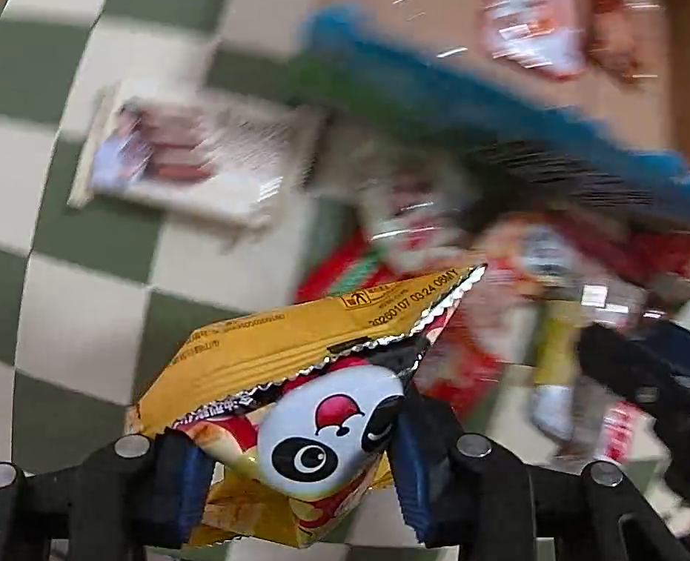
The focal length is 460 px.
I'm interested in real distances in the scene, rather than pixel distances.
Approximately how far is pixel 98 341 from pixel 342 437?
0.628 feet

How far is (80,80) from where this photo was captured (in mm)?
209

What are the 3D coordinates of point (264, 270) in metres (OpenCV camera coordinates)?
(-0.043, -0.005, 0.243)

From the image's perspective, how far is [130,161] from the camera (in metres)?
0.213

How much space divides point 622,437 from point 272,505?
0.322 meters

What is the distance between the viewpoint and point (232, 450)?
9.0cm

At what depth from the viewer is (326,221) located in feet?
0.811

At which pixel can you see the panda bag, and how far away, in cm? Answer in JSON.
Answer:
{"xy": [296, 405], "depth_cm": 9.1}

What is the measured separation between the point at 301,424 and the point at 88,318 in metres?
0.189

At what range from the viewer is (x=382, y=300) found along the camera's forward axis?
0.117 metres

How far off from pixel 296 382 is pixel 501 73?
0.248m

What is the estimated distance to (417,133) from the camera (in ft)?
0.781

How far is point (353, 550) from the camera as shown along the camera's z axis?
0.901ft

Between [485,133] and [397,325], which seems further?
[485,133]

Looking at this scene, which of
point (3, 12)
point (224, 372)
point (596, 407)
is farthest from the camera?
point (596, 407)

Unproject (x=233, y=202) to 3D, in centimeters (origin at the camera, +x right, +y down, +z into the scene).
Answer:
(-5.9, -4.1, 23.5)

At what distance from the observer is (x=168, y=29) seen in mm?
217

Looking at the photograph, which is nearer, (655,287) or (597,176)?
(597,176)
